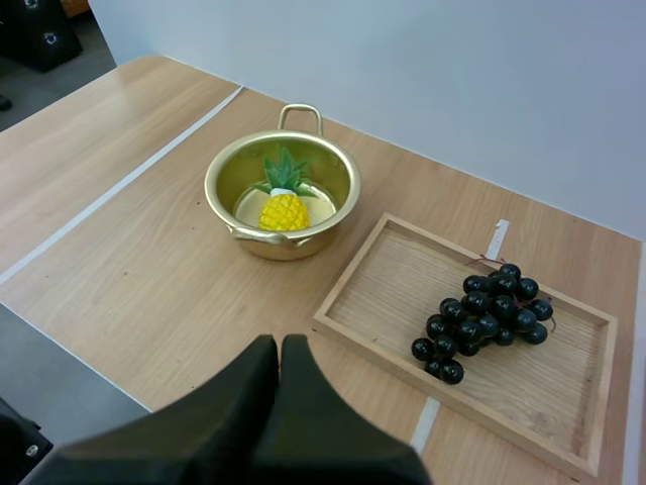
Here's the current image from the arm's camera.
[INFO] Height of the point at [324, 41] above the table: 114 mm
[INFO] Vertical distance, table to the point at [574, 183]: 44 mm
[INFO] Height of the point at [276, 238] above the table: 88 mm
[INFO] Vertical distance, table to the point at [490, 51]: 162 mm
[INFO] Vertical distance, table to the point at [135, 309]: 0 mm
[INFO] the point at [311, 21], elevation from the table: 136 mm
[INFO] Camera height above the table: 366 mm
